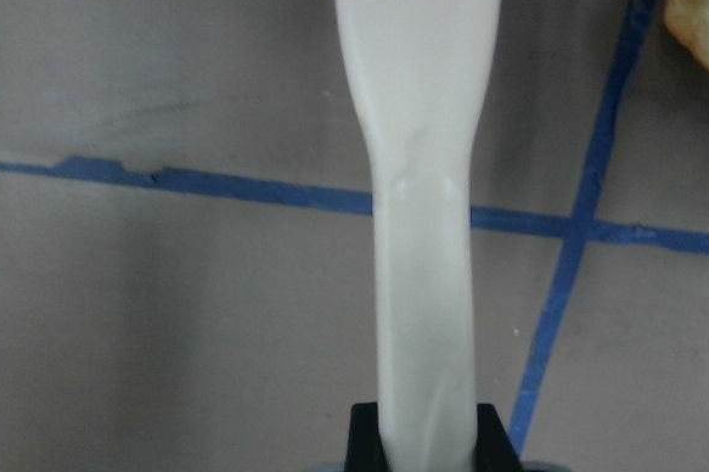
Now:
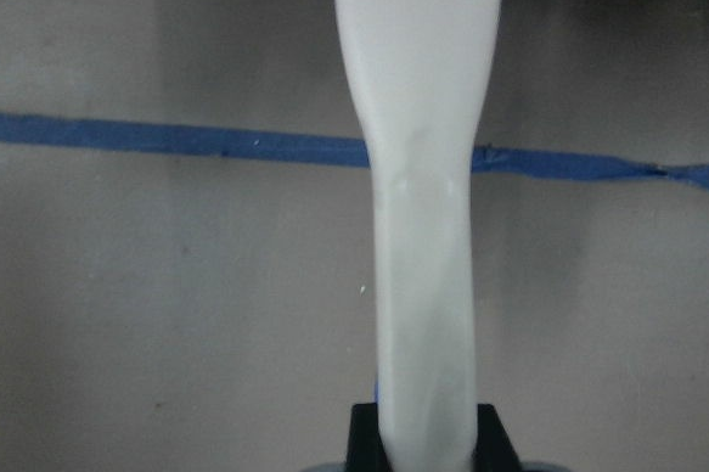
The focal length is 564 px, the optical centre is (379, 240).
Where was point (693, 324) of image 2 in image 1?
out of view
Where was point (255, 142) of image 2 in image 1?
hidden
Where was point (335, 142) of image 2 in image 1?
[512, 213]
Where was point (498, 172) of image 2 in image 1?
[644, 244]
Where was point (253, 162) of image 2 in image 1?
hidden
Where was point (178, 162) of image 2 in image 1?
hidden
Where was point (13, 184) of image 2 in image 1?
[249, 232]
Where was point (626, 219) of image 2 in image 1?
out of view
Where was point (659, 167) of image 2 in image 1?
out of view
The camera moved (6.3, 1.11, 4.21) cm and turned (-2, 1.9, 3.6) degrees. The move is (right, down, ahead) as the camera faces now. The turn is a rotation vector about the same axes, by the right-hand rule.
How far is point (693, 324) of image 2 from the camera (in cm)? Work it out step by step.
Same point in image 1: out of view, so can't triangulate
Depth ≈ 23.8 cm
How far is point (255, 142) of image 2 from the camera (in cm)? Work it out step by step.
Same point in image 1: hidden, so can't triangulate
Depth ≈ 19.6 cm
